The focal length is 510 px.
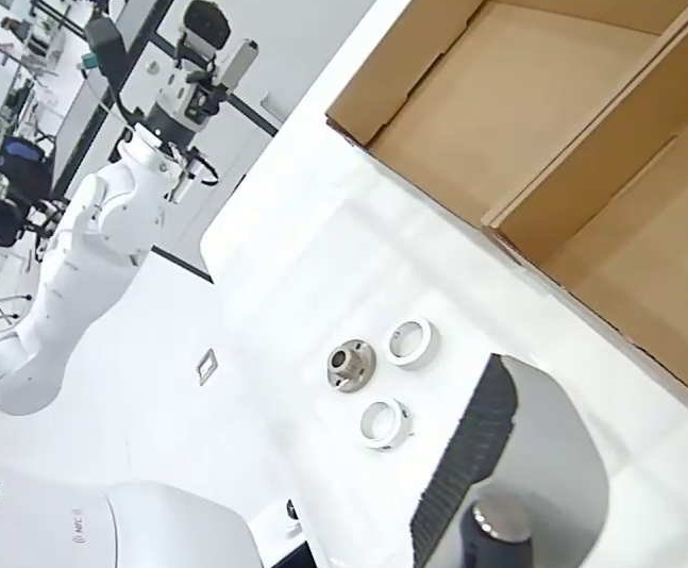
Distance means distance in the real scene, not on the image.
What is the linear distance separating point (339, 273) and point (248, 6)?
2.134 ft

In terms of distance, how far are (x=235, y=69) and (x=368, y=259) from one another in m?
0.238

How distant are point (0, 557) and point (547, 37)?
69.7 cm

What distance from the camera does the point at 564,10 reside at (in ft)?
1.859

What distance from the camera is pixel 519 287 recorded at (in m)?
0.459

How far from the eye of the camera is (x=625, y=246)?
41.7 centimetres

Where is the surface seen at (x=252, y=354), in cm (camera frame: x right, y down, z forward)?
(-13.3, 9.5, 68.7)

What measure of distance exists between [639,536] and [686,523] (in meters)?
0.026

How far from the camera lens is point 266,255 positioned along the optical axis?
0.767 metres

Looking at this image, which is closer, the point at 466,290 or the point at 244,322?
the point at 466,290

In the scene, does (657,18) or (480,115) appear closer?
(657,18)

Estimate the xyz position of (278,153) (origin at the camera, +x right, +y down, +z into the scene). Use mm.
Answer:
(-118, -210, 865)

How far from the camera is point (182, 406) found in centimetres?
197.3

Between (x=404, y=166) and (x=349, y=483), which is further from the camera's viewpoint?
(x=404, y=166)

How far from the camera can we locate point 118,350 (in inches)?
108.28

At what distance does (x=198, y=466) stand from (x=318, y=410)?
4.528 ft

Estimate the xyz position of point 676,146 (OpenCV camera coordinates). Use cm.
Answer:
(23.6, -9.8, 43.0)

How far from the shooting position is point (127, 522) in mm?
452

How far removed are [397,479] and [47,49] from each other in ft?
18.301

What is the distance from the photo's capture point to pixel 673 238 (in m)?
0.397

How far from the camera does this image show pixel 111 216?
0.572m

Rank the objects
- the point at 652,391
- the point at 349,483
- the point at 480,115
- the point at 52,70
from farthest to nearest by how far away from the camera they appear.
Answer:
the point at 52,70 → the point at 480,115 → the point at 349,483 → the point at 652,391

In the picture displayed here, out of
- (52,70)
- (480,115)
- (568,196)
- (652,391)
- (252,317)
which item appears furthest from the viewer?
(52,70)
